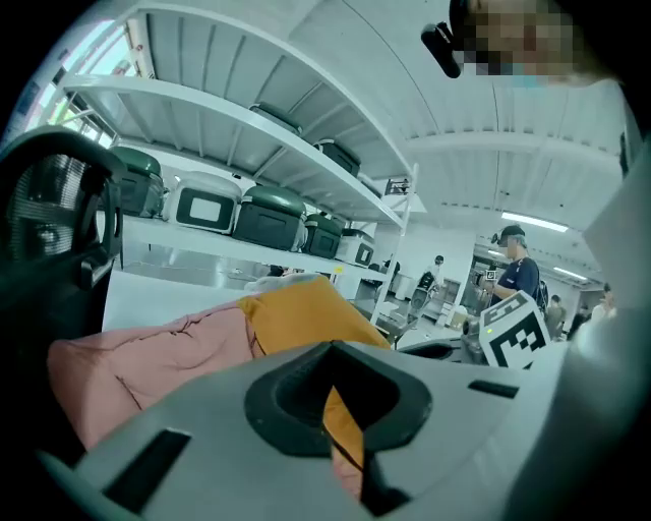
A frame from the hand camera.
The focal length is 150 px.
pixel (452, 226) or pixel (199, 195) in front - pixel (199, 195)
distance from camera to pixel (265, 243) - 624 millimetres
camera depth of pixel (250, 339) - 435 millimetres
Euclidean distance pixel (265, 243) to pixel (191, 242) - 298 millimetres
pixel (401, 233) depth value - 1096 millimetres
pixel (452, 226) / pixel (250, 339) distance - 5093 millimetres
